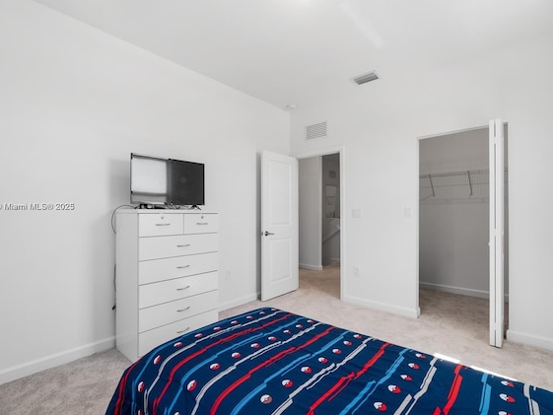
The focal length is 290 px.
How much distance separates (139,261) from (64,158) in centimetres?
103

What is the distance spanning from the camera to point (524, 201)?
2.76m

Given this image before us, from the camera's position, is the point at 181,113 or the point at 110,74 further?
the point at 181,113

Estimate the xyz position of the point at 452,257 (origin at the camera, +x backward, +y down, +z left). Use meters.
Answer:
(-4.38, 0.73, -2.54)

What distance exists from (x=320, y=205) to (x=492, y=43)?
12.0ft

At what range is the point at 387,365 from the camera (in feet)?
4.13

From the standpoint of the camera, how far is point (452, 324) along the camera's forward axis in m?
3.15

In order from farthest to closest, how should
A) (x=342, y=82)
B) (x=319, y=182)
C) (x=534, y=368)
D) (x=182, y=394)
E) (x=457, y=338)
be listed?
1. (x=319, y=182)
2. (x=342, y=82)
3. (x=457, y=338)
4. (x=534, y=368)
5. (x=182, y=394)

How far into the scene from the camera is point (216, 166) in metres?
3.47

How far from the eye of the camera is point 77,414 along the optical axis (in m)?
1.68

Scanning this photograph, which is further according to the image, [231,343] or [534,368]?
[534,368]

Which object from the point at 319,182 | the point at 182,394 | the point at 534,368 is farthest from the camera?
the point at 319,182

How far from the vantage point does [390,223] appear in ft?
11.7

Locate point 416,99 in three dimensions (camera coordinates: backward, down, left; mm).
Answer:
(-3397, -1226, -1574)

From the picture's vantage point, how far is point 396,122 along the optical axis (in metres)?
3.52

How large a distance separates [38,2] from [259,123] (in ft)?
8.22

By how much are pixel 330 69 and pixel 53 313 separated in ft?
11.4

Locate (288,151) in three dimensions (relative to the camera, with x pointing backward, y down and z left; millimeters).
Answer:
(-4531, -864, -173)

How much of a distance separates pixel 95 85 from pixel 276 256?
2.83 m

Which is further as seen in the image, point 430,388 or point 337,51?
point 337,51

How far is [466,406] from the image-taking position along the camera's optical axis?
992mm

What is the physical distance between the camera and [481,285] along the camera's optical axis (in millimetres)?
4126

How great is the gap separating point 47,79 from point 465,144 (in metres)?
4.87
